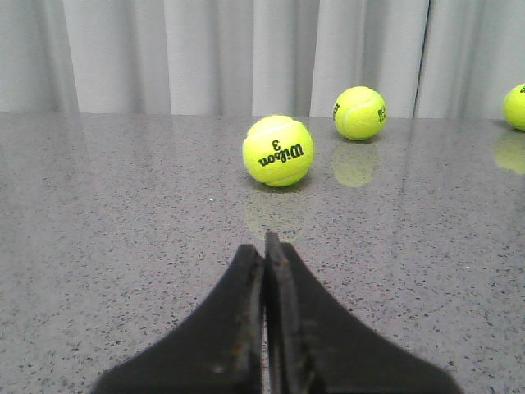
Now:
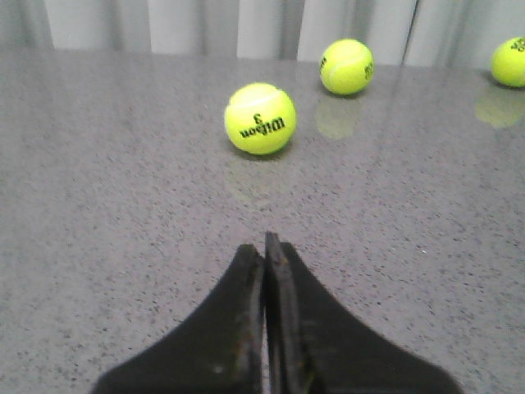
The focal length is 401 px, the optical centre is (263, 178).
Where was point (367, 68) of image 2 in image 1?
[379, 111]
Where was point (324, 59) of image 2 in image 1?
[337, 105]
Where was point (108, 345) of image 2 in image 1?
[121, 357]
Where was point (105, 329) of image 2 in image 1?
[118, 342]
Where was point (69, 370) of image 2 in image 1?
[75, 383]
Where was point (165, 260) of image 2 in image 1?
[184, 278]
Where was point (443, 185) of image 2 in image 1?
[475, 209]
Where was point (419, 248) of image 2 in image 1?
[460, 263]
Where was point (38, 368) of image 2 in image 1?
[41, 381]
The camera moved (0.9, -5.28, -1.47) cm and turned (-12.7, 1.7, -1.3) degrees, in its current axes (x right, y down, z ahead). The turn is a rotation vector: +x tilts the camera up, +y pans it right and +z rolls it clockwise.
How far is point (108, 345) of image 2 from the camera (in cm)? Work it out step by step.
Same point in image 1: (121, 357)
Lens distortion: small
Without the rotation = (121, 357) rotated by (12.7, -1.7, 1.3) degrees = (115, 257)
Disparity in y = 257 - 345 = -88 px
Pixels from centre = 257 - 178 = 79 px
Depth = (focal length × move down - pixels from centre × move ahead) / disparity = (401 × (-5.28) - 79 × (-1.47)) / (-88) = (-2117.28 - (-116.13)) / (-88) = -2001.15 / (-88) = 22.7 cm
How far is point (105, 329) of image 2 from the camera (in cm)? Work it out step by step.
Same point in image 1: (118, 342)
Lens distortion: small
Without the rotation = (118, 342) rotated by (12.7, -1.7, 1.3) degrees = (111, 243)
Disparity in y = 243 - 329 = -86 px
Pixels from centre = 243 - 178 = 65 px
Depth = (focal length × move down - pixels from centre × move ahead) / disparity = (401 × (-5.28) - 65 × (-1.47)) / (-86) = (-2117.28 - (-95.55)) / (-86) = -2021.73 / (-86) = 23.5 cm
